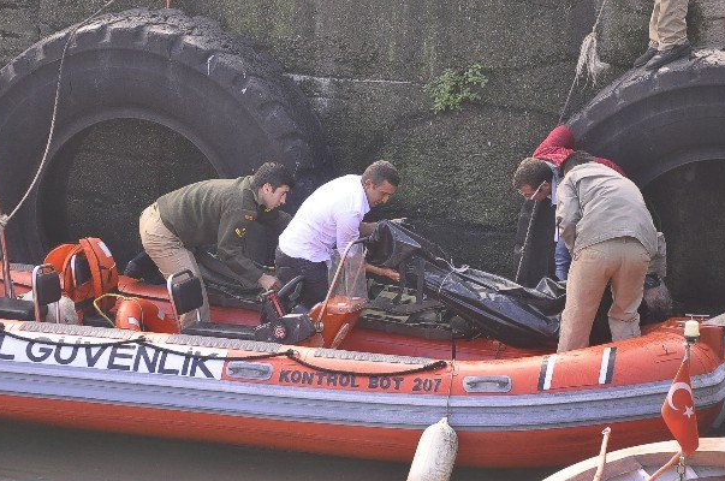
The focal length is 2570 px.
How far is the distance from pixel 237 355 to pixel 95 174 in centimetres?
637

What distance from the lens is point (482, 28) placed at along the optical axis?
1814cm

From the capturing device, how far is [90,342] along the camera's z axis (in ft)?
49.8

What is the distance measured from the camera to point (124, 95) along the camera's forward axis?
18.9m

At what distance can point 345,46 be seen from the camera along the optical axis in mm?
18858

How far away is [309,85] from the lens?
62.9 feet

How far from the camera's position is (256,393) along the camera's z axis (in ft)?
48.2

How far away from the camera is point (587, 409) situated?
14.1 metres

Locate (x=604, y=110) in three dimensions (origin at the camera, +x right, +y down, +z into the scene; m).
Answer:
(1.58, -0.85, 16.82)

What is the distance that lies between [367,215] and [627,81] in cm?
284

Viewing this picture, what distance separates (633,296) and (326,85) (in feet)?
15.5

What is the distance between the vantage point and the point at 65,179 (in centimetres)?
2040

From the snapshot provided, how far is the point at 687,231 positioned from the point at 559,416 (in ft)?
13.7

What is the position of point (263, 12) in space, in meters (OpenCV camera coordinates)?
(-0.74, -1.70, 19.20)

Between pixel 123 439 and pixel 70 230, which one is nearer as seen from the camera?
pixel 123 439

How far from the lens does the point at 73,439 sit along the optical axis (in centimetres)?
1573

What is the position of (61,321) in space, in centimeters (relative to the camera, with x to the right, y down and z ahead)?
(-191, 52, 1635)

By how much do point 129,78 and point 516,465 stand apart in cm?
564

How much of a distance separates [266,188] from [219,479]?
2.27 m

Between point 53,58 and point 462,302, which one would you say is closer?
point 462,302

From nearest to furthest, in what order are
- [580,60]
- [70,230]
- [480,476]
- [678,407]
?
1. [678,407]
2. [480,476]
3. [580,60]
4. [70,230]

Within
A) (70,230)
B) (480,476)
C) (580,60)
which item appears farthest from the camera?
(70,230)

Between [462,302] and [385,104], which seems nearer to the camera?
[462,302]
